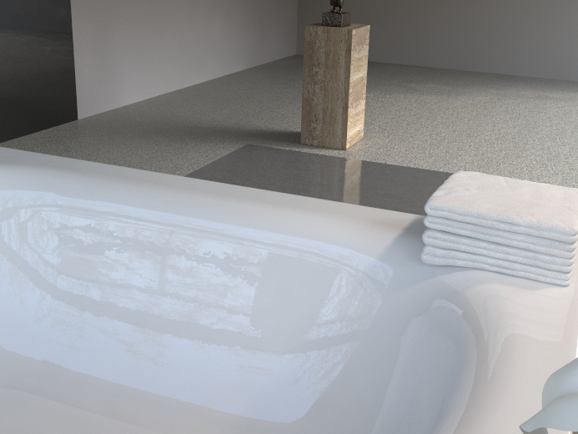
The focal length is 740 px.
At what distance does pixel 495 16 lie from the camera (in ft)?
23.1

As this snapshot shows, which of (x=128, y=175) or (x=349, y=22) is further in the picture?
(x=349, y=22)

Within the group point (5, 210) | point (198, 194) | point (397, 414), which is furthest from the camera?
point (5, 210)

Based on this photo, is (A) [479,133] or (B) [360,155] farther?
(A) [479,133]

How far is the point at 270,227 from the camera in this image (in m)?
1.82

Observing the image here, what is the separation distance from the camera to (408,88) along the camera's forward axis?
246 inches

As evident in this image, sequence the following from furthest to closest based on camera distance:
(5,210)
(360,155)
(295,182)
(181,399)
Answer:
(360,155)
(295,182)
(5,210)
(181,399)

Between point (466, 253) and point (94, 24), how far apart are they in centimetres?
388

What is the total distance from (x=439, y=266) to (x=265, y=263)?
1.45 ft

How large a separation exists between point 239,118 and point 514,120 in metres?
1.96

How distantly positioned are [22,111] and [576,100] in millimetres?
4289

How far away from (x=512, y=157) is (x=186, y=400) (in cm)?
302

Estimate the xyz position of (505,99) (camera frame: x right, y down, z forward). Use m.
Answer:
(1.77, -0.96, 5.95)

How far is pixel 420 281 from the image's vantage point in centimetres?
162

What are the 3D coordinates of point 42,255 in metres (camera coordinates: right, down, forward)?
(-0.67, 0.10, 2.05)

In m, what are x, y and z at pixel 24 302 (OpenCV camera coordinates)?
(-0.71, 0.23, 2.04)

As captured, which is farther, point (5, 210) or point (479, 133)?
point (479, 133)

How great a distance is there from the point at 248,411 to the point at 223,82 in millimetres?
4785

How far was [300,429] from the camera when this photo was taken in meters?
1.70

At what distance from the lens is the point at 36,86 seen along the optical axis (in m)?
4.42

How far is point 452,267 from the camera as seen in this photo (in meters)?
1.58

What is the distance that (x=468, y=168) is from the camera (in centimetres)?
404

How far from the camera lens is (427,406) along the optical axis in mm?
1447
